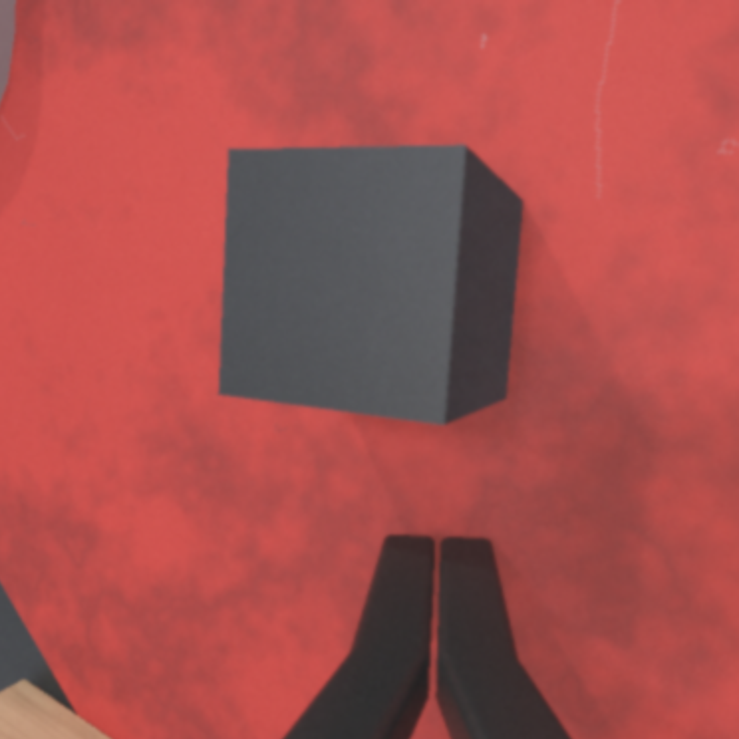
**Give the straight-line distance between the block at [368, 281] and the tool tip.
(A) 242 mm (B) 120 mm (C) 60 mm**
C

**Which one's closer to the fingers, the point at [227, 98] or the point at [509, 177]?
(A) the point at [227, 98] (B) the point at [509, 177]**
B

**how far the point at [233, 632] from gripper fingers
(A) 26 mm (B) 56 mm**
B

